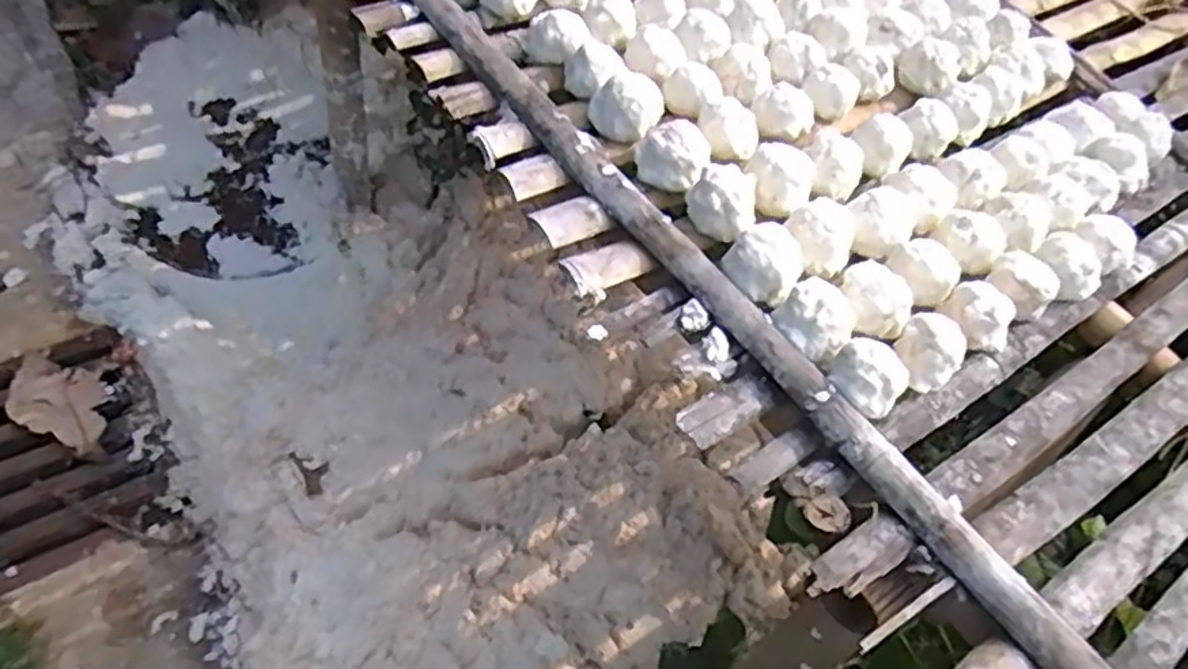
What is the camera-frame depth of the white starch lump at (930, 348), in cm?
82.1
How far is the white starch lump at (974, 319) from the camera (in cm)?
86.4
